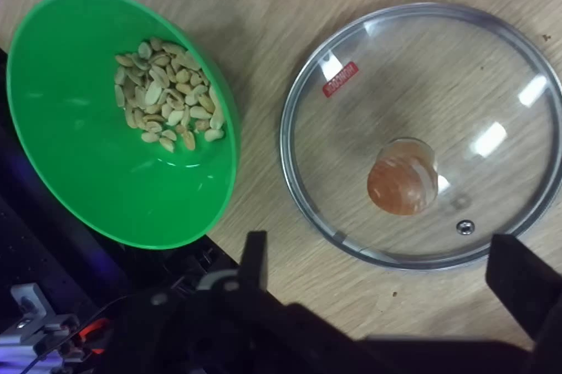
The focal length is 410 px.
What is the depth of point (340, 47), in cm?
24.2
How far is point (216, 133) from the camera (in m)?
0.280
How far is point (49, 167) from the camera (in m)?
0.254
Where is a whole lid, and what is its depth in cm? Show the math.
Pixel: (448, 97)
Edge pixels: (304, 216), (542, 56)
Apparent size = √((542 − 304)² + (216 − 56)²) = 287 px
Physical size ≈ 17.2 cm
Depth = focal length × physical size / apparent size = 410 × 17.2 / 287 = 24.6 cm
